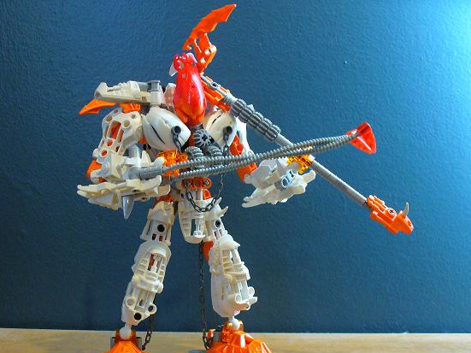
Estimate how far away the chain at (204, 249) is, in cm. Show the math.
Edges: (224, 148), (205, 349)
True size ≈ 15.6 cm
Size in pixels = sqrt((224 - 205)^2 + (349 - 148)^2) = 202 px
Focal length ≈ 660 px
Depth = focal length * true size / size in pixels = 660 * 15.6 / 202 = 51.0 cm
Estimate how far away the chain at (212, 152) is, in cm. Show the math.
Edges: (209, 136), (197, 211)
True size ≈ 5.7 cm
Size in pixels = sqrt((209 - 197)^2 + (211 - 136)^2) = 76 px
Depth = focal length * true size / size in pixels = 660 * 5.7 / 76 = 49.5 cm
